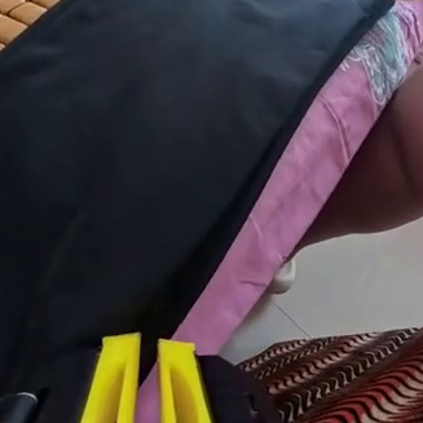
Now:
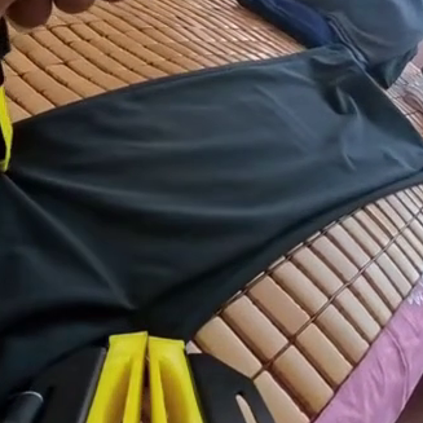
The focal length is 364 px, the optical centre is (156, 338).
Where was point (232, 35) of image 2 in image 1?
out of view
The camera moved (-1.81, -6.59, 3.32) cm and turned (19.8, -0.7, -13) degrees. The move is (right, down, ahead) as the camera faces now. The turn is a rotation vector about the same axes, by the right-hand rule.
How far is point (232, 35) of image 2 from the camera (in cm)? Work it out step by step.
In image 1: out of view, so can't triangulate
Depth by eye ≈ 38.4 cm
